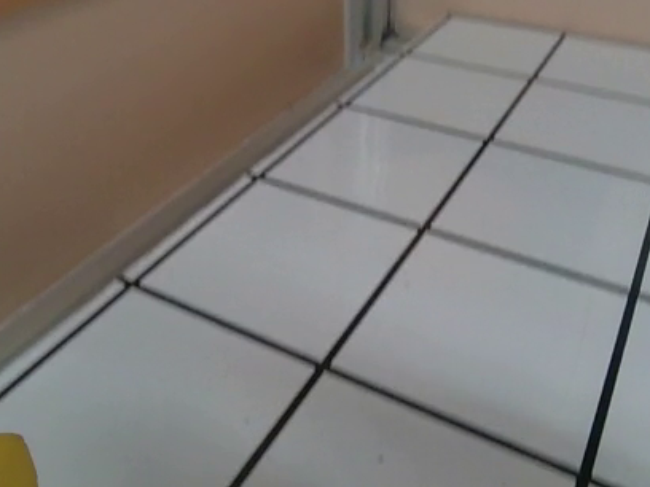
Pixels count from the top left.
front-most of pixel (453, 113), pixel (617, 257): pixel (617, 257)
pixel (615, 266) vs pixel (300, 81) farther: pixel (300, 81)
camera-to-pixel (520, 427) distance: 22.2 centimetres
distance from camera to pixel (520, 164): 35.8 centimetres
